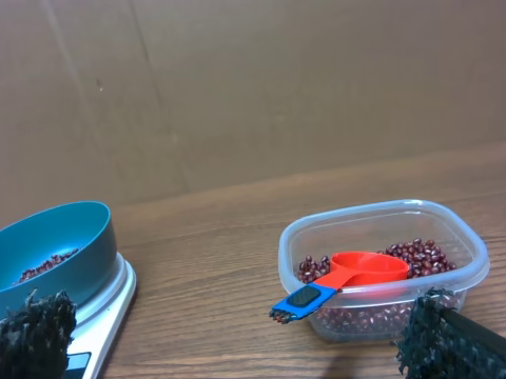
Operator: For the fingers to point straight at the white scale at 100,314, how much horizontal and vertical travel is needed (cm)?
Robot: left 15.2 cm and down 19.8 cm
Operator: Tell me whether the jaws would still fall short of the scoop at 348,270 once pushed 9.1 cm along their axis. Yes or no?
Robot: yes
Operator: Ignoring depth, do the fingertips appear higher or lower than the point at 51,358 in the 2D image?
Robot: higher
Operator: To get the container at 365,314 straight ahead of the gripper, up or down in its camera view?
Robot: down
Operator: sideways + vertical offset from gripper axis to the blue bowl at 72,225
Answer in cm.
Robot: left 22.5 cm and down 15.8 cm
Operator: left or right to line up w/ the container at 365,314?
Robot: right
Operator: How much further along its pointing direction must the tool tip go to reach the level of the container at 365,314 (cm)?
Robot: 12.5 cm
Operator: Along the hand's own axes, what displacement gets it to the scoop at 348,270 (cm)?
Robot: right 8.2 cm, down 10.2 cm and forward 15.0 cm
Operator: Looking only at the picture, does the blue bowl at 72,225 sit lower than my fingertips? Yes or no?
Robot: no
